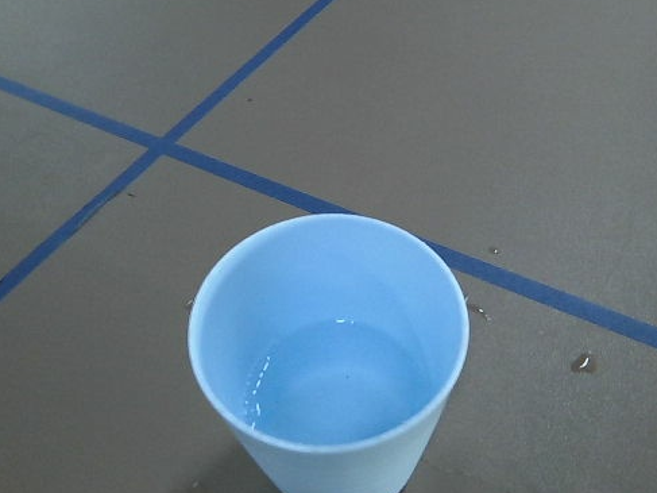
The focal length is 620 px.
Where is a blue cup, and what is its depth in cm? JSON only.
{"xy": [328, 324], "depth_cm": 23.0}
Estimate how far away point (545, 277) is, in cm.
27.5
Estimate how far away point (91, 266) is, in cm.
29.9
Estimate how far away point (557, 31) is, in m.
0.394
